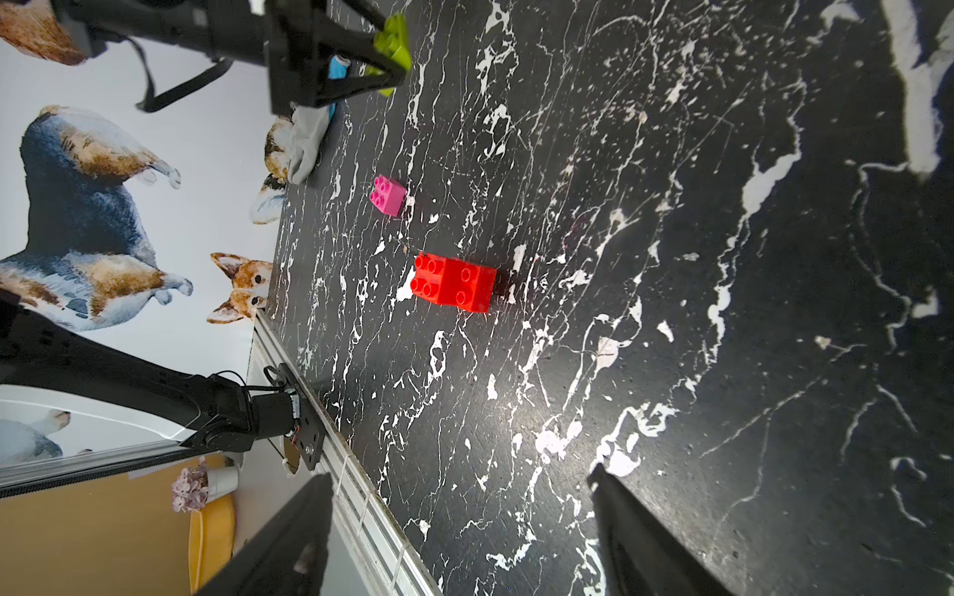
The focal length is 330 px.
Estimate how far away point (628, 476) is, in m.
0.197
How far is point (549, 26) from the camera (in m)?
0.254
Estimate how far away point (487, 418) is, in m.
0.274
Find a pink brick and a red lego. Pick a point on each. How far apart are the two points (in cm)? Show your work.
Pink brick: at (389, 193), depth ≈ 36.7 cm
Red lego: at (452, 282), depth ≈ 24.3 cm
Gap across the image ≈ 12.3 cm
Depth gap = 36.7 − 24.3 = 12.4 cm
Straight-line distance = √(gap across the image² + depth gap²) = √(12.3² + 12.4²) = 17.5 cm
